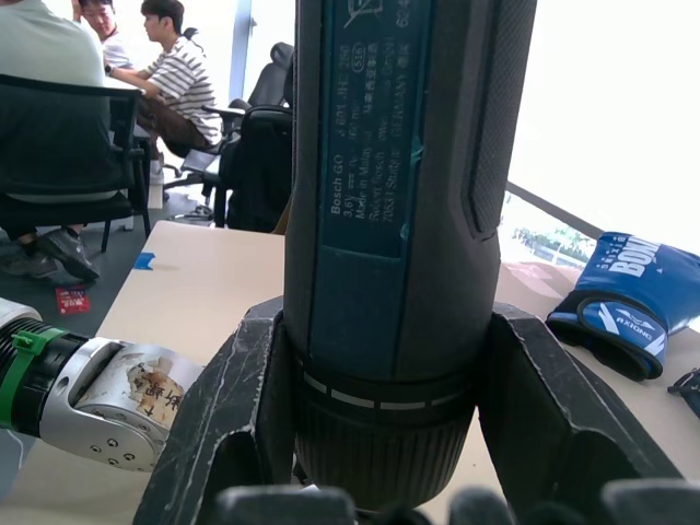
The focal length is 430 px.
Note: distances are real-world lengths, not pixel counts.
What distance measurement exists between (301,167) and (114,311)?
0.39 meters

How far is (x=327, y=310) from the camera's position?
0.07 meters

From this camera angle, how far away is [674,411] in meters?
0.44

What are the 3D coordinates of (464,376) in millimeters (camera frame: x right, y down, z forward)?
(19, 20, 75)

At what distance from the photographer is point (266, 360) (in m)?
0.07

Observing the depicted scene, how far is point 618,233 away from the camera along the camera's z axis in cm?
63.9

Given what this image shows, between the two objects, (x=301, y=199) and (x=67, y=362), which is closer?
(x=301, y=199)

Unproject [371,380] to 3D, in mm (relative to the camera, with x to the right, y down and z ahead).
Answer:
(3, 20, 70)

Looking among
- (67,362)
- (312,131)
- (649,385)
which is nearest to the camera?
(312,131)

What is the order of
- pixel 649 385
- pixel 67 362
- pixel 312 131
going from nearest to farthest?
pixel 312 131, pixel 67 362, pixel 649 385

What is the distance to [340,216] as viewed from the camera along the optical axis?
64 mm

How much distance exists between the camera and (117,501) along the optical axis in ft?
0.81

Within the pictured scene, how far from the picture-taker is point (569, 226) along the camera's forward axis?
100.0 centimetres

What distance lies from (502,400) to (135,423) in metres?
0.20

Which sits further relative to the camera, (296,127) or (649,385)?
(649,385)

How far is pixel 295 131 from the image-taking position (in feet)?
0.22

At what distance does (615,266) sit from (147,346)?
590 mm

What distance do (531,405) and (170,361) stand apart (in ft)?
0.72

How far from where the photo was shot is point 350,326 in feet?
0.22

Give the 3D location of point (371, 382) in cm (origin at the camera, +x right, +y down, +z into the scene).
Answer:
(0.3, 2.0, 7.1)
